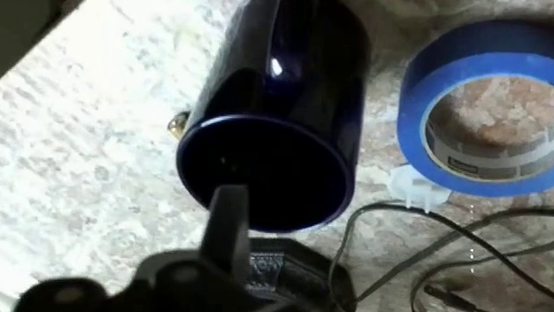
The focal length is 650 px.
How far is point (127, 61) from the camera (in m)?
0.390
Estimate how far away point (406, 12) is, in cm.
33.2
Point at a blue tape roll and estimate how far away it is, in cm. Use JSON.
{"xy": [491, 49], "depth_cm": 31.2}
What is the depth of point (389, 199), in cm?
43.9
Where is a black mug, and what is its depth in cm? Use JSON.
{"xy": [290, 59], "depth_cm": 26.5}
